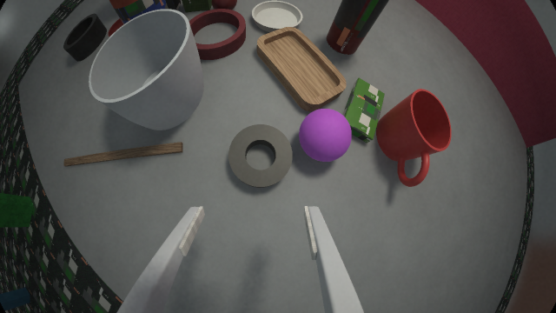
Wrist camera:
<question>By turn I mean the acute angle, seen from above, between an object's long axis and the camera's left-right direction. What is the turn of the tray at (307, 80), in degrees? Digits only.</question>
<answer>55</answer>
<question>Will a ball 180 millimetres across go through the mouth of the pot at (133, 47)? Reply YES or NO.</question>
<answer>NO.</answer>
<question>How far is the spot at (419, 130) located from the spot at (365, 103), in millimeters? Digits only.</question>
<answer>86</answer>
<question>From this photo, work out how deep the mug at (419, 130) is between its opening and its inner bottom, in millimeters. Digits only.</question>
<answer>73</answer>
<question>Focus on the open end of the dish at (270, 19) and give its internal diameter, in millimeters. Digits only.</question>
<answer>76</answer>
